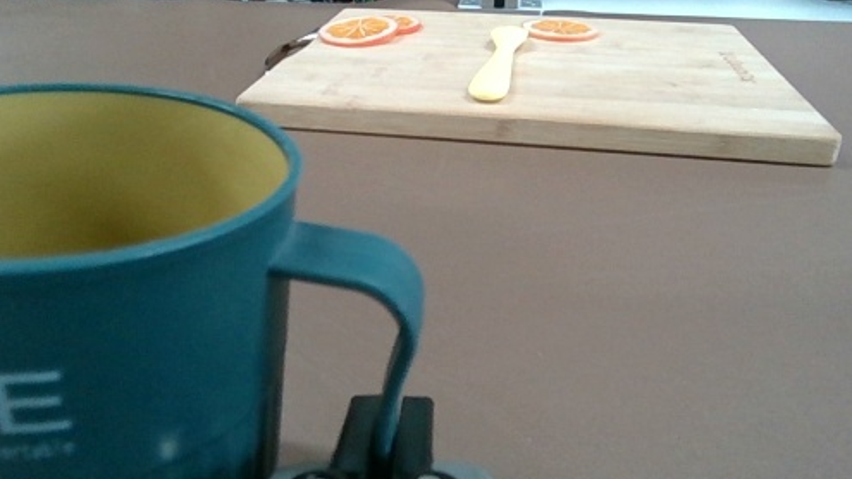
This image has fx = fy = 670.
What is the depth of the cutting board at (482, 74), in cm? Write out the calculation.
Physical size: about 32.6 cm
Opposite edges: (282, 61), (802, 97)
Size in pixels = sqrt((802 - 282)^2 + (97 - 61)^2) = 521 px
Depth = focal length * physical size / size in pixels = 670 * 32.6 / 521 = 41.9 cm
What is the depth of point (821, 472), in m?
0.179
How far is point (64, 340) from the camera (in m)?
0.087
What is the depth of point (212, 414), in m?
0.107
